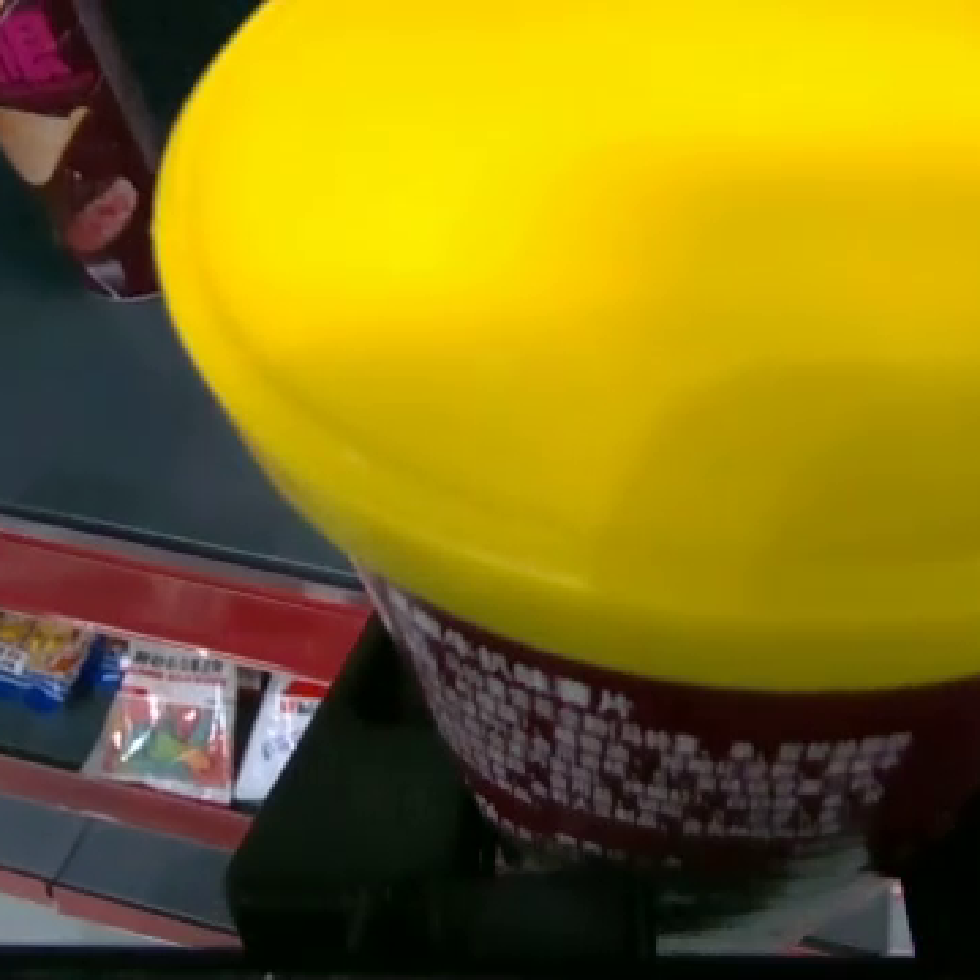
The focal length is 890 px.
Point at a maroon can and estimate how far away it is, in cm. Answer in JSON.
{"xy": [28, 53], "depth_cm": 33.6}
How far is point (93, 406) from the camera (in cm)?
39.5
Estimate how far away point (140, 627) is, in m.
0.357
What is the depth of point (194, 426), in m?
0.384
